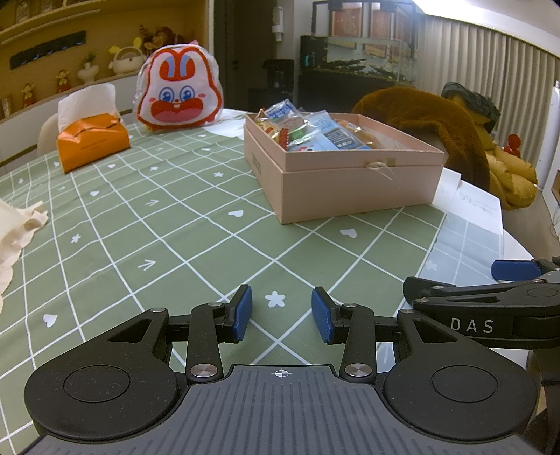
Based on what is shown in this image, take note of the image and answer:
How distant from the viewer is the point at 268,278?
0.187 metres

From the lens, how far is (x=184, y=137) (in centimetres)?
48.6

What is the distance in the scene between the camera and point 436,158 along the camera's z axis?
0.251 meters

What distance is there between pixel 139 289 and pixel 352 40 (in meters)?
2.461

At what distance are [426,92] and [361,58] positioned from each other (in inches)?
62.48

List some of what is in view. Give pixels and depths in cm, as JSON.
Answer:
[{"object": "pink box", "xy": [350, 186], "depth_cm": 23.9}, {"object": "green checked tablecloth", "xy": [158, 238], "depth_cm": 22.1}]

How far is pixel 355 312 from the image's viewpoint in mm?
94

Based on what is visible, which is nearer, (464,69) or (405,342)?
(405,342)

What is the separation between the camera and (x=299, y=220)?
9.61 inches

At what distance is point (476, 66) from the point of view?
8.617ft

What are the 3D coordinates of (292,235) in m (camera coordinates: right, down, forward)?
(0.011, 0.003, 0.228)

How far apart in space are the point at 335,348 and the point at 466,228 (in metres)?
0.222

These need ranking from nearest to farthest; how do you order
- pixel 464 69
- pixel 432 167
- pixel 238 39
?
pixel 432 167
pixel 238 39
pixel 464 69

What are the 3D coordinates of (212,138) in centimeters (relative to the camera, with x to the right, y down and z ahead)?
(-13.2, -18.1, 47.7)

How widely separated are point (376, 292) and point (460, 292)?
74 mm

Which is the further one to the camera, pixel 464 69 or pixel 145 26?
pixel 464 69

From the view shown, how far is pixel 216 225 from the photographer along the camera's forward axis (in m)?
0.239

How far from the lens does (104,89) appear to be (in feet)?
1.275
